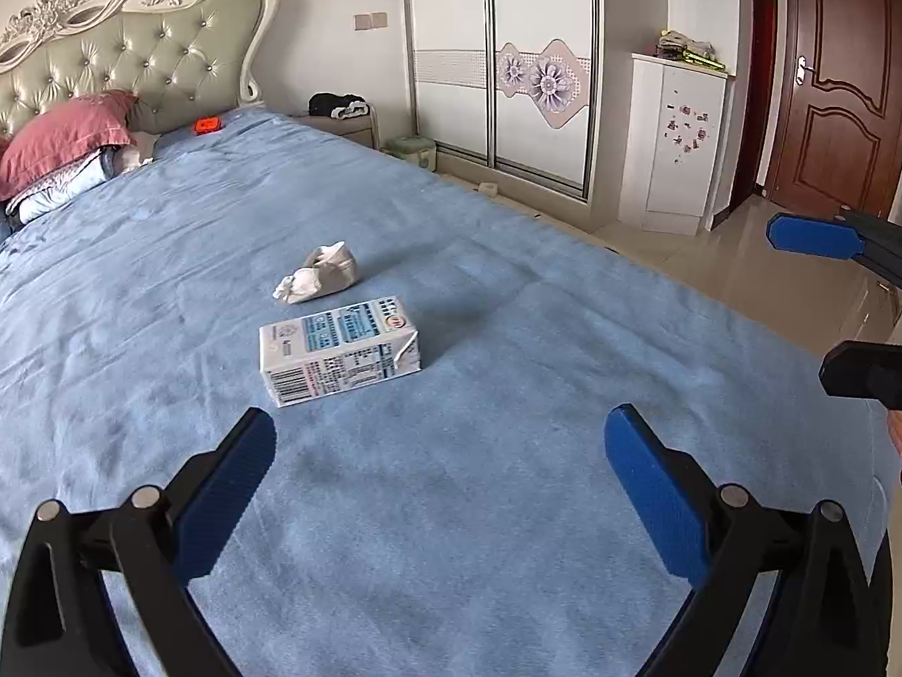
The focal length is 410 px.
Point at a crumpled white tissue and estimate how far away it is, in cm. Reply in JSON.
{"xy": [319, 274], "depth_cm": 36.6}
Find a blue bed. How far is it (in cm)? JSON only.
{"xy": [505, 517], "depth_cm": 19.9}
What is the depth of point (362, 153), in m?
0.79
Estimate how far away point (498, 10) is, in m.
1.46
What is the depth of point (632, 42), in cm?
122.0
